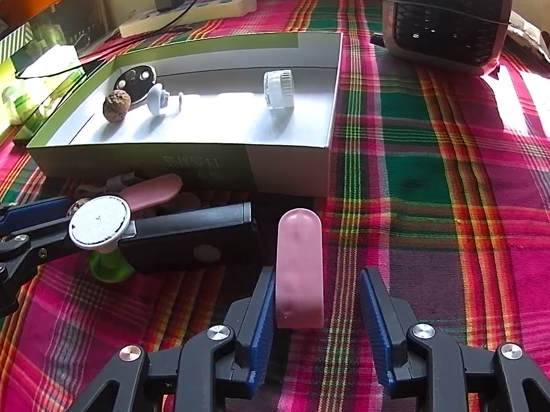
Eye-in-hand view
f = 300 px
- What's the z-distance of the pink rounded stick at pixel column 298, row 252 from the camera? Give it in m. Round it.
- It's 0.11 m away.
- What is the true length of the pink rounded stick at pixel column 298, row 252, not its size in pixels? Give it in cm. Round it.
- Maybe 5 cm.
